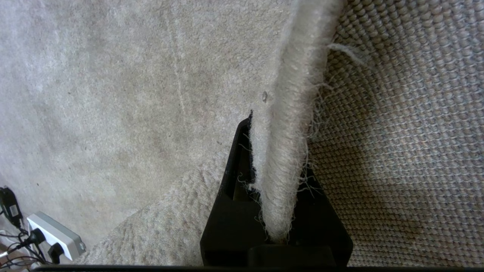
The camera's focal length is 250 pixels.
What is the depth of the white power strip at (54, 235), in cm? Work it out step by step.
Actual size ≈ 5.8 cm
Endpoints: (49, 244), (62, 225)
Size in pixels = √((62 - 49)² + (244 - 225)²) = 23 px
Depth = focal length × actual size / size in pixels = 250 × 5.8 / 23 = 63.0 cm
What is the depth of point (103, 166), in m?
0.434
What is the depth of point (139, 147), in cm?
35.9
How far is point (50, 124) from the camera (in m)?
0.490
